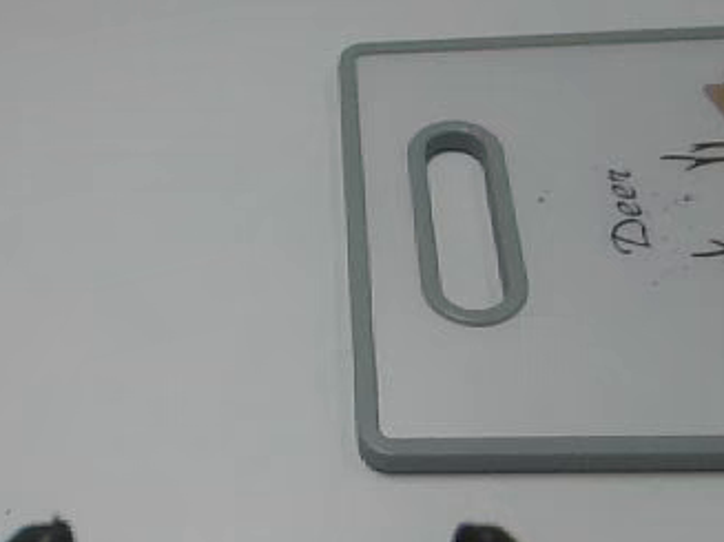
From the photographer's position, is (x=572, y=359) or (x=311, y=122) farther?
(x=311, y=122)

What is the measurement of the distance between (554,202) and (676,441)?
0.386 ft

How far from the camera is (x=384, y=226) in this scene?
449 mm

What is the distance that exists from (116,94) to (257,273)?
0.134m

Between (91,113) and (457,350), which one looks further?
(91,113)

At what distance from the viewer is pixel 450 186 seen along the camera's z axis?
1.532 ft

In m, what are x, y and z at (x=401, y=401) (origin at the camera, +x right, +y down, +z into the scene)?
(0.014, 0.047, 0.392)

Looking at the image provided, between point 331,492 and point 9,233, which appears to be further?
point 9,233

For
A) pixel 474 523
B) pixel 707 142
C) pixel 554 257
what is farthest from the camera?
pixel 707 142

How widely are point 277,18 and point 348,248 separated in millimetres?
159

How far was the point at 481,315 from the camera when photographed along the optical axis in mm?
416

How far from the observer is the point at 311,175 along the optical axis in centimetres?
47.2

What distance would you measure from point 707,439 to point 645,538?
0.044m

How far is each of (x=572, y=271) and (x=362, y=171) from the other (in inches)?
3.88

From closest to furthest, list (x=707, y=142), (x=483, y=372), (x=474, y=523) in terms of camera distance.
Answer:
(x=474, y=523) < (x=483, y=372) < (x=707, y=142)

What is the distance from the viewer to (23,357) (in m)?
0.408

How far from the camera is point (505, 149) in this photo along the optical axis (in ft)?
1.570

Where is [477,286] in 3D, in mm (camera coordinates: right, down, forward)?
(44, 6, 430)

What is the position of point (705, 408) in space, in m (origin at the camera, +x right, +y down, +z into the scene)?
(0.118, 0.048, 0.393)

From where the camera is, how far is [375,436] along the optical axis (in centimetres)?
37.7

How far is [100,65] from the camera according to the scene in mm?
522

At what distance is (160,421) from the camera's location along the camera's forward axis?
0.390 m

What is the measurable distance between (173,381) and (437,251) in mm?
119
